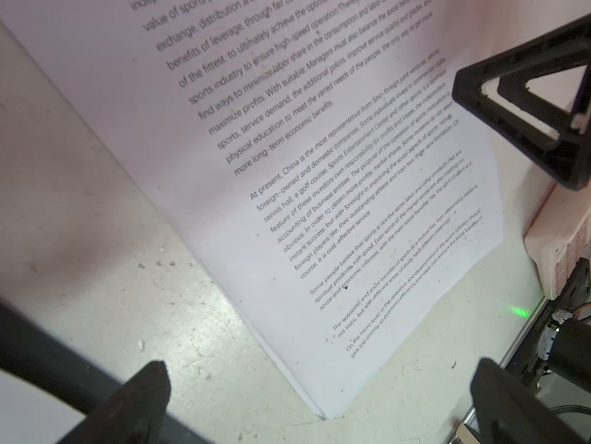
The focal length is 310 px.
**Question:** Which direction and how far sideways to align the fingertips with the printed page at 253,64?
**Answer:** My estimate is 2.4 cm left.

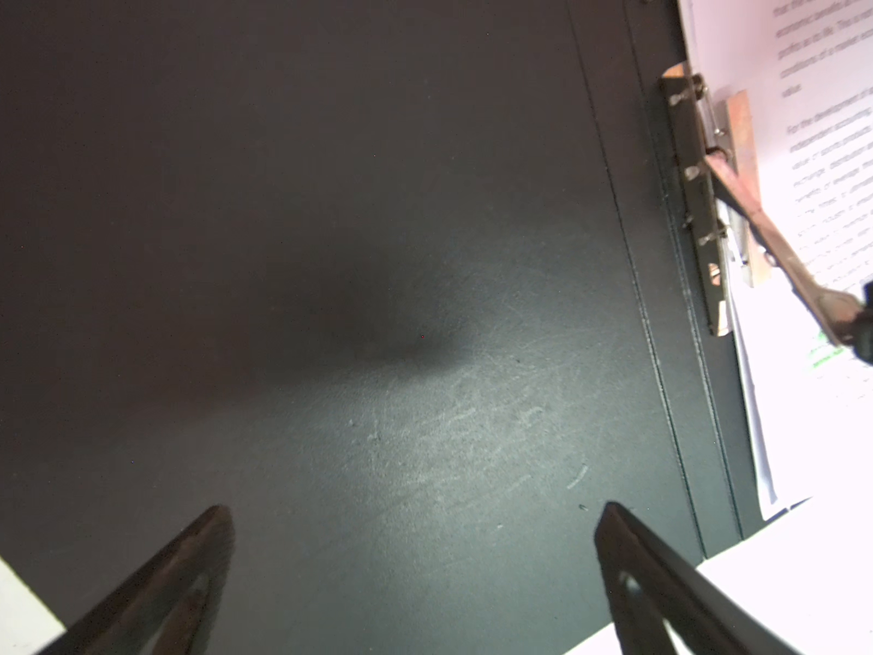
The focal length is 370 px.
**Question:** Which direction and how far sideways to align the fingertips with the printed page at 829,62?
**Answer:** My estimate is 16.1 cm right.

